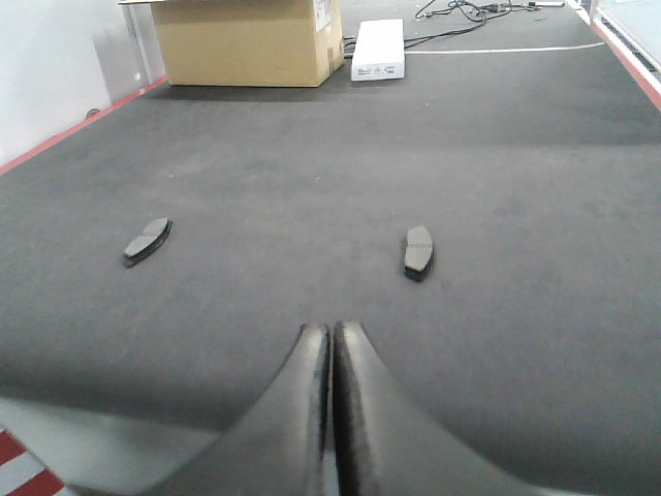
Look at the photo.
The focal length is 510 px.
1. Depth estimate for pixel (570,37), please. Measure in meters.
Pixel (570,37) appears at a camera distance of 1.532 meters.
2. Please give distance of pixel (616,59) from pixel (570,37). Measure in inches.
Taking depth into account, pixel (616,59) and pixel (570,37) are 10.3 inches apart.
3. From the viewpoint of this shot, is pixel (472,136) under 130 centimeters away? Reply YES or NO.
YES
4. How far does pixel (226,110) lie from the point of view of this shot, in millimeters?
The z-distance from the camera to pixel (226,110) is 1250 millimeters.
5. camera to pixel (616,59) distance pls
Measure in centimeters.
Looking through the camera, pixel (616,59) is about 131.1 centimeters away.
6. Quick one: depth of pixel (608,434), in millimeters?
From the lens, pixel (608,434) is about 428 millimeters away.
